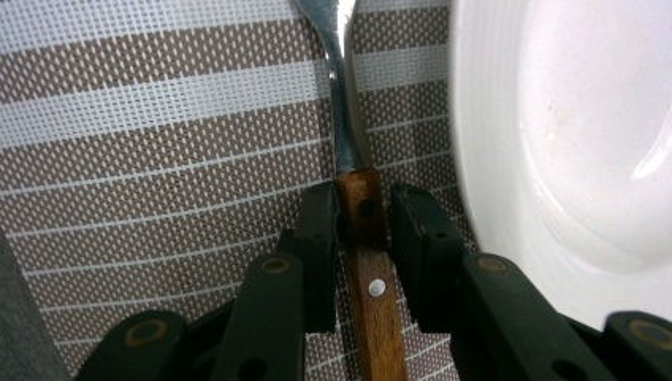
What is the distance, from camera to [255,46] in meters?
0.09

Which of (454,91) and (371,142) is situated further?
(371,142)

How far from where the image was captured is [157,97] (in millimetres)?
89

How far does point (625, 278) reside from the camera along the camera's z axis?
0.13 metres

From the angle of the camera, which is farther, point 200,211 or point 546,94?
point 546,94

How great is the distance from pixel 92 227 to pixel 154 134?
0.03 metres

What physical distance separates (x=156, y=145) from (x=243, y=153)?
0.074 ft

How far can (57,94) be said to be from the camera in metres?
0.08

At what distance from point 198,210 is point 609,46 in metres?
0.16

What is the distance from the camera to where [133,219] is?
0.09 m

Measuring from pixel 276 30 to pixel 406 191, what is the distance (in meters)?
0.06

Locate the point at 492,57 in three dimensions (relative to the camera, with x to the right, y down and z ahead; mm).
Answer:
(39, -33, 84)

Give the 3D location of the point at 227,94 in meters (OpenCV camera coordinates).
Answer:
(-0.029, -0.026, 0.094)

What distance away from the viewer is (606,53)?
0.13 metres

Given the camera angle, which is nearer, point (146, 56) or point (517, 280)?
point (517, 280)

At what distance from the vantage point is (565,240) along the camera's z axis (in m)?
0.12

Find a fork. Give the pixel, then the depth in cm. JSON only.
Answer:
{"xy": [354, 169], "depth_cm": 9.7}

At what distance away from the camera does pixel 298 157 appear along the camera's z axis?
104 mm
